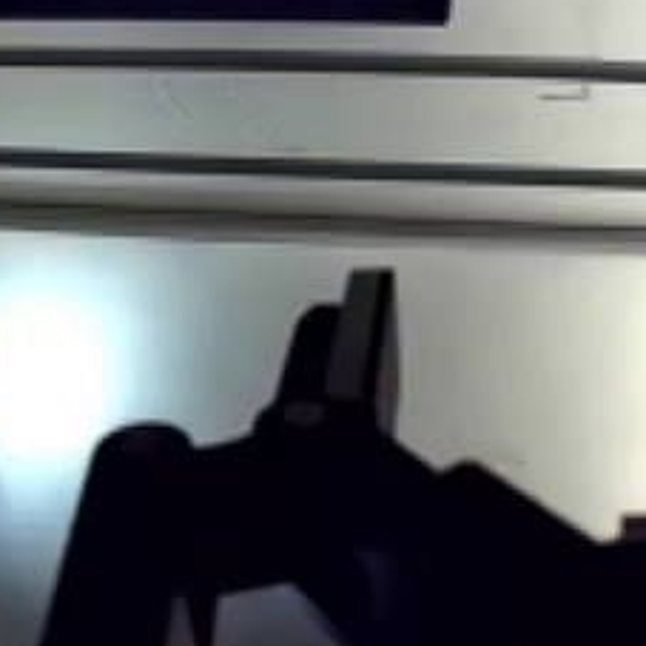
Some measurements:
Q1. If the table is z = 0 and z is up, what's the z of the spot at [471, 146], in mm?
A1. 0 millimeters

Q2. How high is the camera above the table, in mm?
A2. 424 millimeters

